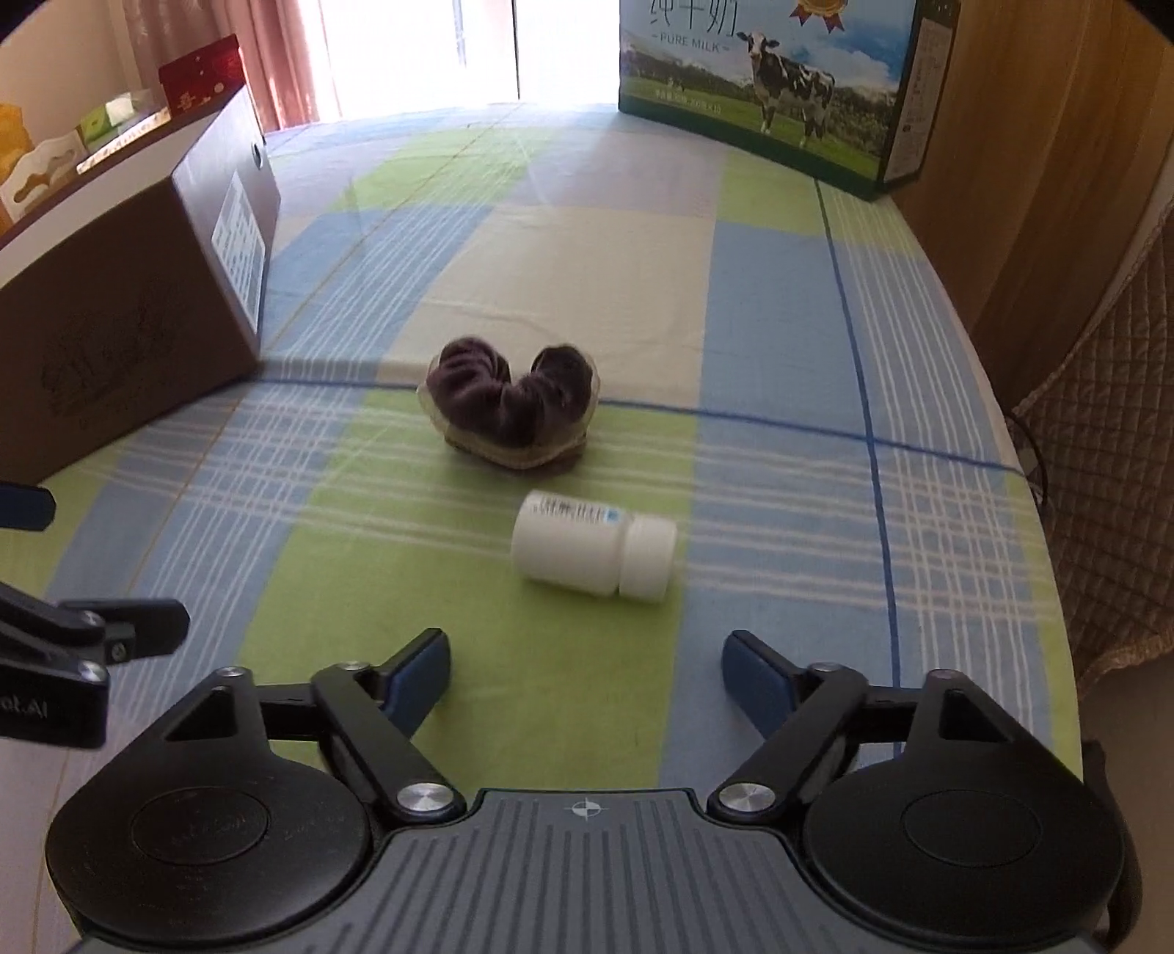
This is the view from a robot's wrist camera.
**Question:** Suppose the wrist-camera picture is spun 180 degrees. Of the white bottle at [580, 544] or the dark purple scrunchie, which ends up closer to the image's top?
1) the dark purple scrunchie
2) the white bottle
**Answer:** 2

**Question:** Reading the image line by line, starting at the top like a page of text, which of the dark purple scrunchie or the white bottle at [580, 544] comes later?
1) the dark purple scrunchie
2) the white bottle
**Answer:** 2

